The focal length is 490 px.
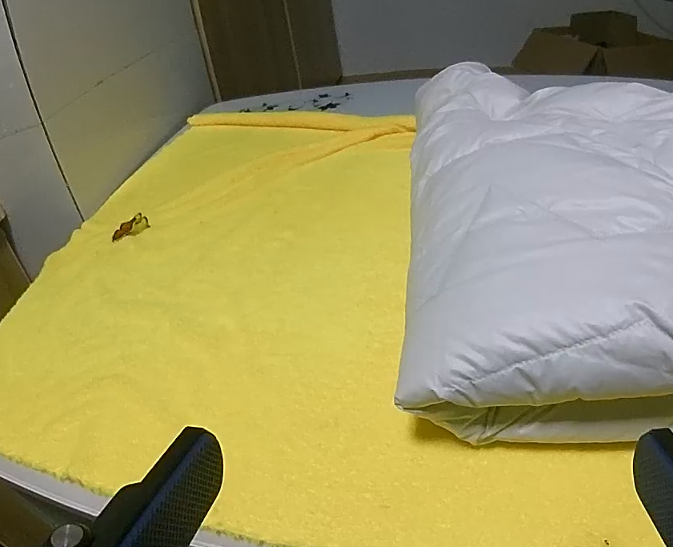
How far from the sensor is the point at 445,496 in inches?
10.00

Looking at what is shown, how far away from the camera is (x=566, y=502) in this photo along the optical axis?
229 millimetres

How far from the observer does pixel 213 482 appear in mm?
102

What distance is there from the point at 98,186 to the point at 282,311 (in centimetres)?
45.2

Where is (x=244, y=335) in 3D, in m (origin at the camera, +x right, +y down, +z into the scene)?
(-0.075, 0.049, 0.393)

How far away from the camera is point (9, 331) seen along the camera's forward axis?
1.542 feet

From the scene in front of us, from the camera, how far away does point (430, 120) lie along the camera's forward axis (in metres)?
0.432

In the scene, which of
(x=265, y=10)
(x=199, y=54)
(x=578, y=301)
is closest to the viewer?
(x=578, y=301)

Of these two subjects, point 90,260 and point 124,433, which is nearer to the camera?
point 124,433

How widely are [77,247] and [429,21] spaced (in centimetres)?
170.9

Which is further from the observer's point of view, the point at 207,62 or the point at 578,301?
the point at 207,62

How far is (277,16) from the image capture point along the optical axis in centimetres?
132.4

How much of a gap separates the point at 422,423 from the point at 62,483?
27.3 centimetres

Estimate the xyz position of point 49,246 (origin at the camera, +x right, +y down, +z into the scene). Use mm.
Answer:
(-467, -46, 697)

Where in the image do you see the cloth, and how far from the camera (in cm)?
(246, 311), 41.6 cm

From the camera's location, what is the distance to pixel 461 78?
1.506 feet

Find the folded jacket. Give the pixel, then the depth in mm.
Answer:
(606, 263), 218 mm

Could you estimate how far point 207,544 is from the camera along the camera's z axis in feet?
0.846
